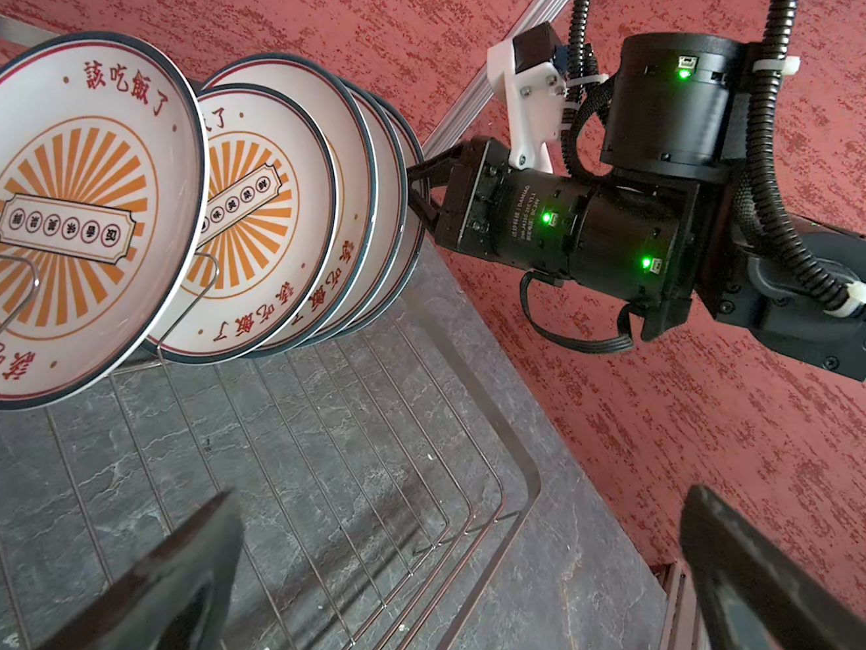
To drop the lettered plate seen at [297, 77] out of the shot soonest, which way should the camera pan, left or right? right
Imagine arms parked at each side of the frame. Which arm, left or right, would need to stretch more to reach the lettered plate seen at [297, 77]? right
